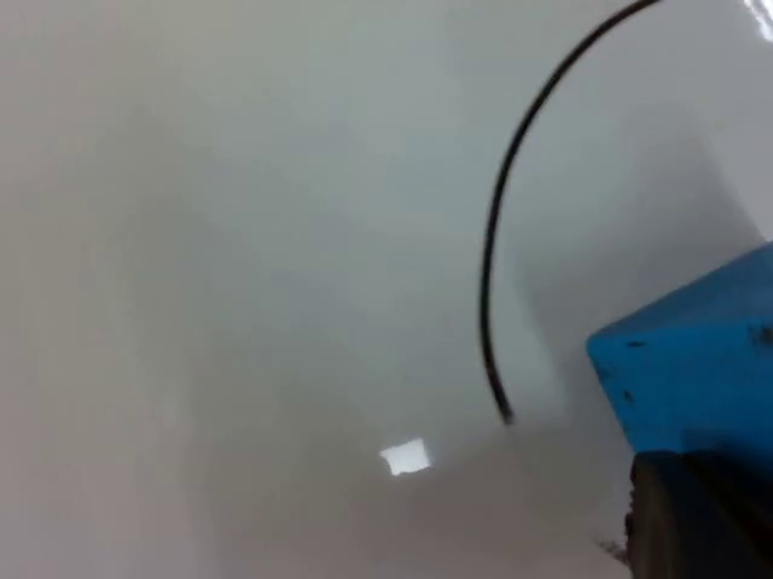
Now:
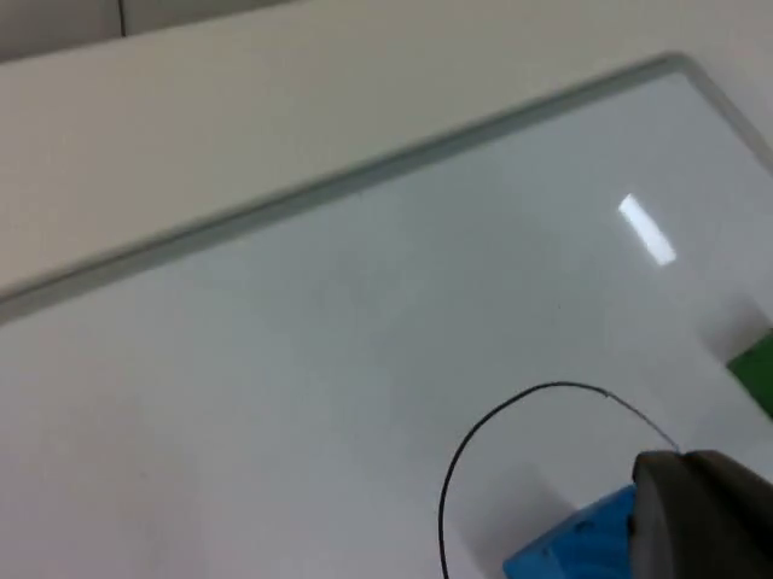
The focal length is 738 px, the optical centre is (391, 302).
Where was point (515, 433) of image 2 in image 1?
[685, 75]
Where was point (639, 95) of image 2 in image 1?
out of view
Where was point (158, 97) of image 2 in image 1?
out of view
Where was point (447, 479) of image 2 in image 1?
[526, 132]
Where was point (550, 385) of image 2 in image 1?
out of view
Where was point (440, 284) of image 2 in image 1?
out of view
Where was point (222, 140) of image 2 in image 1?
out of view
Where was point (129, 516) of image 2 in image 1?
out of view
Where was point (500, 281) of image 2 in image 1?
out of view
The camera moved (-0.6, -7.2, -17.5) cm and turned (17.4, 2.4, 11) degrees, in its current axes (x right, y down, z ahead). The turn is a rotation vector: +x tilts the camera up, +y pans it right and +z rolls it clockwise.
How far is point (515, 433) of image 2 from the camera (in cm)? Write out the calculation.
Same point in image 1: (685, 75)
Lens distortion: small
Without the rotation = (685, 75) rotated by (-17.4, -2.4, -11) degrees = (611, 261)
Shift in y = 261 - 433 = -172 px
Pixels from centre = 261 - 302 = -41 px
Depth = (focal length · move down - pixels from centre · move ahead) / shift = (738 · (-7.2) - (-41) · (-17.5)) / (-172) = (-5313.6 - 717.5) / (-172) = -6031.1 / (-172) = 35.1 cm
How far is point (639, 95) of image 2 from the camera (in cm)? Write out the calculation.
Same point in image 1: out of view, so can't triangulate
Estimated depth ≈ 48.0 cm
